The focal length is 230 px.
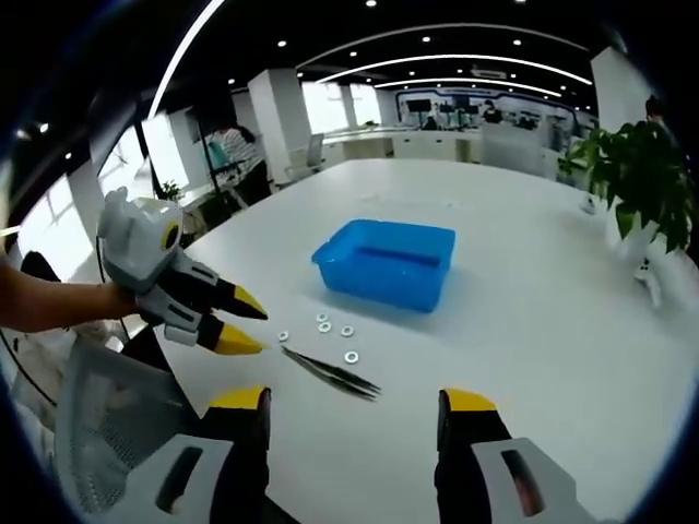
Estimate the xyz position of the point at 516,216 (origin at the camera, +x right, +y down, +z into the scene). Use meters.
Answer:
(0.361, -0.134, 0.406)

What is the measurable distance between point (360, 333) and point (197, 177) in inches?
174.99

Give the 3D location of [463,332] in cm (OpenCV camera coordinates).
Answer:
(12.0, 6.0, 22.6)

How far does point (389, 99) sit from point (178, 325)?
6176mm

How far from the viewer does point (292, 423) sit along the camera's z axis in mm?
178

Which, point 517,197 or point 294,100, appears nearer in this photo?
point 517,197

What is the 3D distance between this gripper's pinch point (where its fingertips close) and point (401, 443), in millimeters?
86

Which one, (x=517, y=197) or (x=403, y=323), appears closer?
(x=403, y=323)

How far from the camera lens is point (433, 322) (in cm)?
24.6

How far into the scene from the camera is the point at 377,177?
2.518 feet

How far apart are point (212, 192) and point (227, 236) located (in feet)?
4.77

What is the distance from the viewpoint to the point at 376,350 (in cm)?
23.0

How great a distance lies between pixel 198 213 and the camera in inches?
85.14

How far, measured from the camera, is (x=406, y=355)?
21.9cm

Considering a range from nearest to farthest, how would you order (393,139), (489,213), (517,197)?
(489,213) → (517,197) → (393,139)

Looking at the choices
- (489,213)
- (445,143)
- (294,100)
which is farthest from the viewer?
(294,100)

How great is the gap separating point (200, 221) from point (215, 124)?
1425mm

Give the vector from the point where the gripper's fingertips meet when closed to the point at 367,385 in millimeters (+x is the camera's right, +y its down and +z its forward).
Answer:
(10, 40, 75)

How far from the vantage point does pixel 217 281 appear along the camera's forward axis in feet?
0.63

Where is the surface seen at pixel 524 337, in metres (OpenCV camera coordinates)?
(0.191, 0.067, 0.198)

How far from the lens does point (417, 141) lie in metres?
2.06

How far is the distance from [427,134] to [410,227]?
7.395 feet

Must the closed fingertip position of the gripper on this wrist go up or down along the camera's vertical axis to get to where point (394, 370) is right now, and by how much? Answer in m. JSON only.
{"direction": "down", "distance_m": 0.029}

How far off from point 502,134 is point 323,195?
4.085 ft

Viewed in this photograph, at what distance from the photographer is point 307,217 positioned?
21.80 inches

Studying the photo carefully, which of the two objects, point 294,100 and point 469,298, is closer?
point 469,298

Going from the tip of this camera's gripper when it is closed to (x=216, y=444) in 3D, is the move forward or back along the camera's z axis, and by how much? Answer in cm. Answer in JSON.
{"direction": "back", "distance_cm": 7.4}
